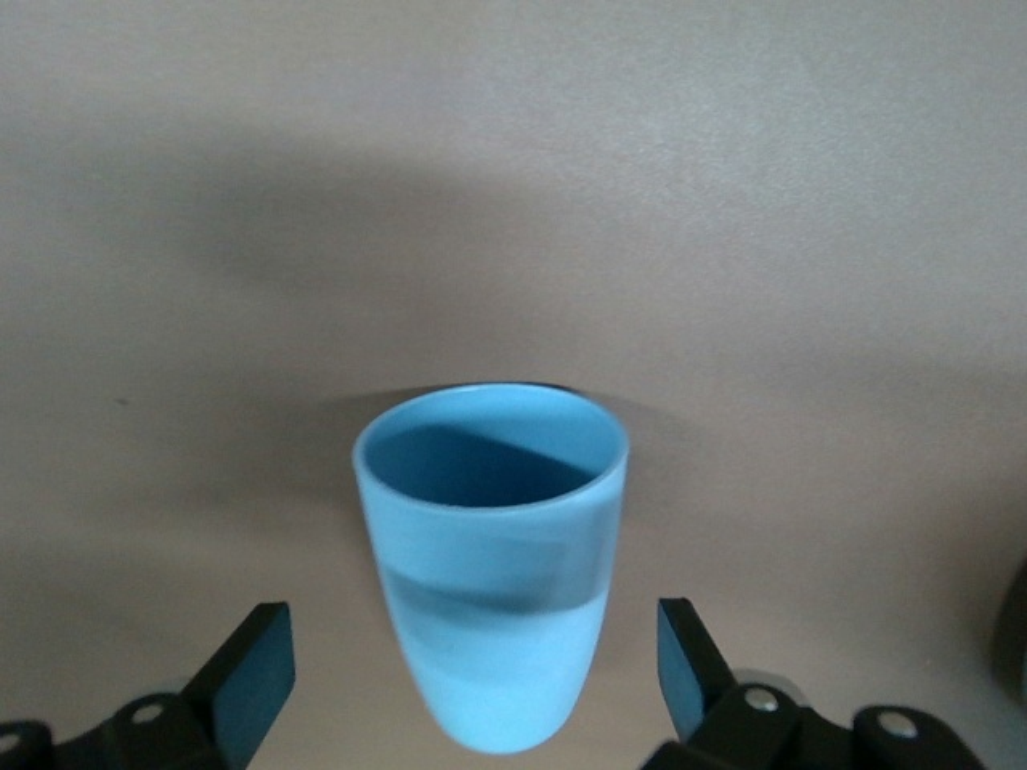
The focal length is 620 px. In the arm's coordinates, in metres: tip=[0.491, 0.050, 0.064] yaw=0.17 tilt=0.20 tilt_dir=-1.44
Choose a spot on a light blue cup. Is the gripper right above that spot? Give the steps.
Light blue cup: at (490, 482)
Going straight down, the gripper lands at: (478, 597)
Gap right in the picture ≈ 0.001 m
Gap up in the picture ≈ 0.006 m
Picture right, in the arm's axes = (cos(yaw), sin(yaw)) = (cos(0.17), sin(0.17)) = (0.986, 0.169)
Picture up, in the arm's axes = (-sin(yaw), cos(yaw)) = (-0.169, 0.986)
Move = gap right × picture right + gap up × picture up = 0.001 × (0.986, 0.169) + 0.006 × (-0.169, 0.986) = (0.000, 0.006) m
New position = tip + move = (0.491, 0.050) + (0.000, 0.006) = (0.491, 0.056) m
Length of the move = √(0.000² + 0.006²) = 0.006 m
Lined up (within 0.02 m)? 0.006 < 0.02, so yes
